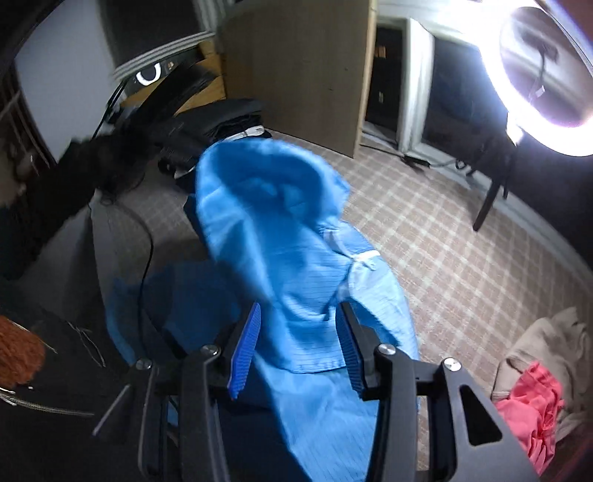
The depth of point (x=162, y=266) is 36 cm.
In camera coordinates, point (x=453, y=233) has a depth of 32 cm.
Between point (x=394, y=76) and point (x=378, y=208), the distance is 34 cm.
